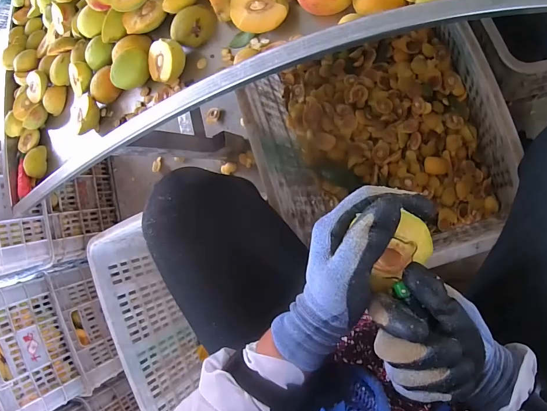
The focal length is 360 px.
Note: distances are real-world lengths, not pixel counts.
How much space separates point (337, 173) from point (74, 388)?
844 mm

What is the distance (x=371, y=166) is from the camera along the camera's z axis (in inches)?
26.29

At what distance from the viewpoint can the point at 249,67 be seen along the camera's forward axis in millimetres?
345

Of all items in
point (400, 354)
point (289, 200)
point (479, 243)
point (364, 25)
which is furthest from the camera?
point (289, 200)

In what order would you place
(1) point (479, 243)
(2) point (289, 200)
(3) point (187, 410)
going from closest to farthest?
(3) point (187, 410) → (1) point (479, 243) → (2) point (289, 200)

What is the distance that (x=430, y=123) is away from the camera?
577 millimetres

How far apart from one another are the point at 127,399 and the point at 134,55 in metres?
0.953

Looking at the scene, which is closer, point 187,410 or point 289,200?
point 187,410

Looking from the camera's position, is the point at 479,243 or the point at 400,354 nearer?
the point at 400,354

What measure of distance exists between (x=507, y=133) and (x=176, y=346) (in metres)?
0.842

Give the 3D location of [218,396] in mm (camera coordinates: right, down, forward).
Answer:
(-48, 154, 262)

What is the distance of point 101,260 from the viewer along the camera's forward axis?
730 millimetres

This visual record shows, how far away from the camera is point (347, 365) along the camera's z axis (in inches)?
11.58

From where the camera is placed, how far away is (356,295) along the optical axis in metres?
0.242

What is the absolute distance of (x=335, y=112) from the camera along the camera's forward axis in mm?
646

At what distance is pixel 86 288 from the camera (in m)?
0.914

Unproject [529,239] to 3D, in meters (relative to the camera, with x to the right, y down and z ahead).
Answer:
(0.231, 0.022, 0.266)

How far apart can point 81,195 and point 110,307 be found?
0.383 m

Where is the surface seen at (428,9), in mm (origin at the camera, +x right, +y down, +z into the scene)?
(134, -186, 272)

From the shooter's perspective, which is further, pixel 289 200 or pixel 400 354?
pixel 289 200

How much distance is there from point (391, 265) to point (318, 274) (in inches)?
2.14

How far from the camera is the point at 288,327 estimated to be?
0.903 feet

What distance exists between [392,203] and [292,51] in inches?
7.41
